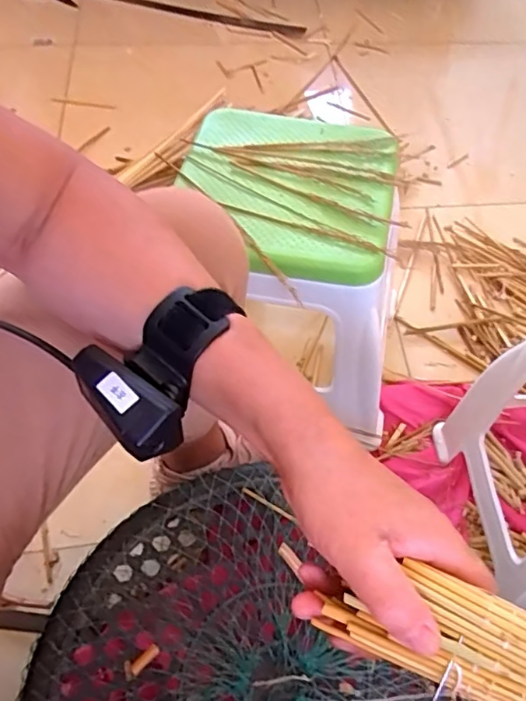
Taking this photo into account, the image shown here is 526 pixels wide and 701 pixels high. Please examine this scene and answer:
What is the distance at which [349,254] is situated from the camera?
0.561 metres

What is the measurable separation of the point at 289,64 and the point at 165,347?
4.197ft

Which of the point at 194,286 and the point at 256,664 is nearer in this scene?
the point at 194,286

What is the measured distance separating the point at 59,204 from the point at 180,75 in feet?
3.939

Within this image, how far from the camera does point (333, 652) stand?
0.431 meters

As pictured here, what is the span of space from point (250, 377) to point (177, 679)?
0.290m

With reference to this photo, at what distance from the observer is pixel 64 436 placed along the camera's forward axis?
1.370 ft

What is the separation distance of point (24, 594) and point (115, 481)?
16.6 cm

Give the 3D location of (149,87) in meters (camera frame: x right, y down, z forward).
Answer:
(-0.244, -0.608, 1.420)

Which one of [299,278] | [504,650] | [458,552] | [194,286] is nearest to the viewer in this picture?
[504,650]

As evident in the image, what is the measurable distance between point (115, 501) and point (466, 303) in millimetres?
644

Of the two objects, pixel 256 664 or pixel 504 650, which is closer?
pixel 504 650

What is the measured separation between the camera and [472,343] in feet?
2.862

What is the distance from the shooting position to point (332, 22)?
1.591 m

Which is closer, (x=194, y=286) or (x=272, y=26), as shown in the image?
(x=194, y=286)

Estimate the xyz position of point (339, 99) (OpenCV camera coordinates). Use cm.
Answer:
(19.7, -57.2, 132.1)

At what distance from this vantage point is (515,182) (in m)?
1.109

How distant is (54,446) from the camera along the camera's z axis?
419 mm

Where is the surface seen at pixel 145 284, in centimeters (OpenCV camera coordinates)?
(-5.9, -3.3, 32.0)

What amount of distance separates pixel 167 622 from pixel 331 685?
143 millimetres

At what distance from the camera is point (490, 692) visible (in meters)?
0.205

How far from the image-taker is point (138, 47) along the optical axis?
1464 mm

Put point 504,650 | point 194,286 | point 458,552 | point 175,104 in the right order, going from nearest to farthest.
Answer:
point 504,650
point 458,552
point 194,286
point 175,104
